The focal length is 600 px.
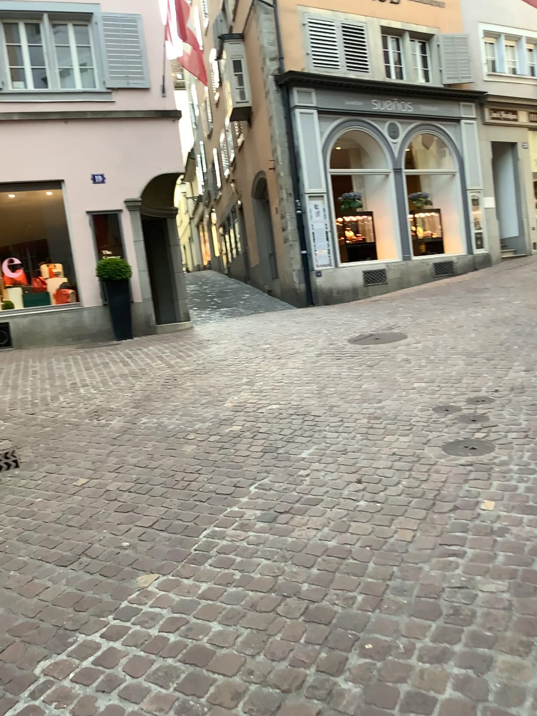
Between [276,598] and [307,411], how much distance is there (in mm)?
2390

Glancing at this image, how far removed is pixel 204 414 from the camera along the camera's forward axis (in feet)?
15.8

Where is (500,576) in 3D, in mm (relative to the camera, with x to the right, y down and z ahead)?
(850, 823, 2172)

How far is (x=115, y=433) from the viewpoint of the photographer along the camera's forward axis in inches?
180

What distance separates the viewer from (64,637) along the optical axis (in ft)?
7.17

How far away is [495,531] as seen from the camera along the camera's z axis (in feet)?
8.18

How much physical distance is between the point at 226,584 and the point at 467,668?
0.99 meters

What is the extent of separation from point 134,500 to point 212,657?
146cm

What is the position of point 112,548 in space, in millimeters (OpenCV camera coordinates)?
(-730, 931, 2803)

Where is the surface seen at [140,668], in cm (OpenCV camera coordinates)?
(-42, 105, 197)

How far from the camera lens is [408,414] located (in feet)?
13.9

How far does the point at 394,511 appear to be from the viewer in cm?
280

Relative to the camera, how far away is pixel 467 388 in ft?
15.3

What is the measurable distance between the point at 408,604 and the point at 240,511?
3.68 feet

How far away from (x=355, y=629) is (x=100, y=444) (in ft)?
9.19

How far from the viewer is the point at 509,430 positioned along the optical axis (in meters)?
3.67

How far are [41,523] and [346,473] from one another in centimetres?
167

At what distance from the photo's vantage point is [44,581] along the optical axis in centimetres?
258
